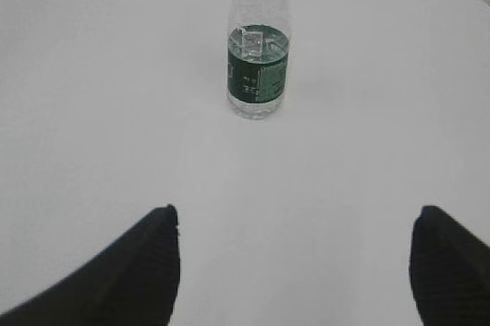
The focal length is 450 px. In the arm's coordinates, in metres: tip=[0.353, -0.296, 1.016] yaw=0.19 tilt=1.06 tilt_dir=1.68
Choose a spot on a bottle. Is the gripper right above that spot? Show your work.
Bottle: pixel (259, 38)
Where the gripper would land: below the picture
Error right in the picture ≈ -0.001 m
Error up in the picture ≈ 0.251 m
Picture right, in the arm's axes = (cos(yaw), sin(yaw)) = (cos(0.19), sin(0.19)) = (0.982, 0.189)
Picture up, in the arm's axes = (-sin(yaw), cos(yaw)) = (-0.189, 0.982)
Move = error right × picture right + error up × picture up = -0.001 × (0.982, 0.189) + 0.251 × (-0.189, 0.982) = (-0.048, 0.246) m
New position = tip + move = (0.353, -0.296) + (-0.048, 0.246) = (0.305, -0.050) m
Distance to move = √((-0.048)² + 0.246²) = 0.251 m
Lined up (within 0.02 m)? 0.251 ≥ 0.02, so no
